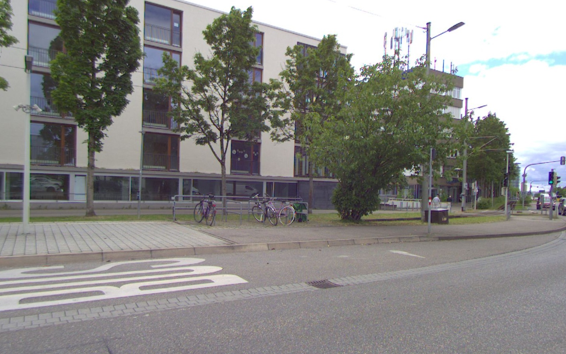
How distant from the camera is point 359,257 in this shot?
9007 mm

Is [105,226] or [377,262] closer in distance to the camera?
[377,262]

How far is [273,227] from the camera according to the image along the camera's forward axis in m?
12.4

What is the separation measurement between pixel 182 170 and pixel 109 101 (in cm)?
872

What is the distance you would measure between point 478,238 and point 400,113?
5.28 metres

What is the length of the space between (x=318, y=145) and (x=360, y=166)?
3233 millimetres

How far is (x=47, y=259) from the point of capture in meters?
6.89

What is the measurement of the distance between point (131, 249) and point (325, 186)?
2488 centimetres

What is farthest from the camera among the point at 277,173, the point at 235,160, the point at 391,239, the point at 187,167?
the point at 235,160

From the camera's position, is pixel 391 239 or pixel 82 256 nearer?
pixel 82 256

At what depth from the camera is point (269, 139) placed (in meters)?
30.2

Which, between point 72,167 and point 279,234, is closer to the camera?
point 279,234

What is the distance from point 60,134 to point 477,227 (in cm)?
2213

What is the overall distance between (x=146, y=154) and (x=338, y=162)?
58.9 feet

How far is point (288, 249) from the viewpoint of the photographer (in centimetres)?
967

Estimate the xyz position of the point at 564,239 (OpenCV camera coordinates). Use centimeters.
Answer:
(1019, 220, 1491)

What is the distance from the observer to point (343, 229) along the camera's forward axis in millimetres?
12786

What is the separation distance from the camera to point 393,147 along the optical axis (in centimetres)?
1418

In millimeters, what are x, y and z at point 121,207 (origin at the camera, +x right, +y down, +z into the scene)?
(-9064, 1640, 21009)

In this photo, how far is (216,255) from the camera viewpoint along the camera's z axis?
838 cm

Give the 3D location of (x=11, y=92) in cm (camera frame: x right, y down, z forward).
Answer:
(-1496, -448, 2039)

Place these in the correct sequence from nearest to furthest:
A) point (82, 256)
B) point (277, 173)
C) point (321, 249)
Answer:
point (82, 256) → point (321, 249) → point (277, 173)

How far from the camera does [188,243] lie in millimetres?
8684
